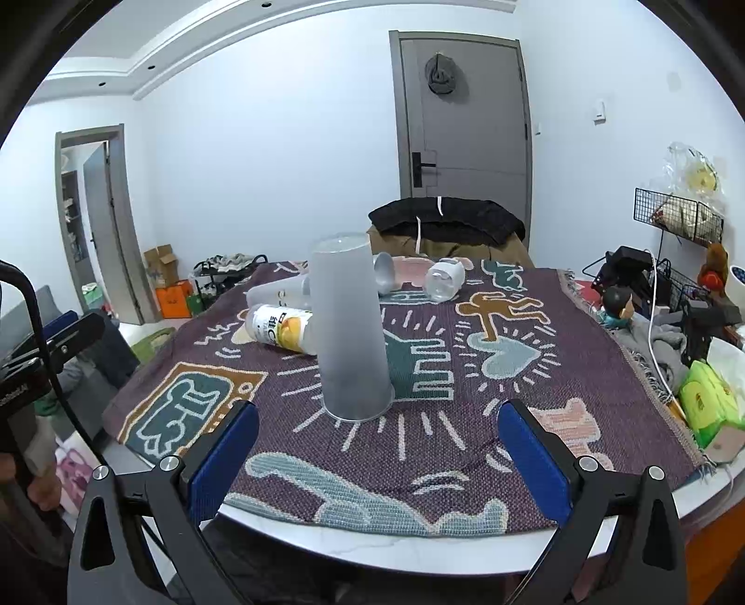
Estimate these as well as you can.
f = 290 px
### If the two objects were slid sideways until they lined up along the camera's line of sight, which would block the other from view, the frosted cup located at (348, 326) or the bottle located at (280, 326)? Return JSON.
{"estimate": "the frosted cup"}

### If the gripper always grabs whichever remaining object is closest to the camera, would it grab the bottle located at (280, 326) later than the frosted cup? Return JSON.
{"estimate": "yes"}

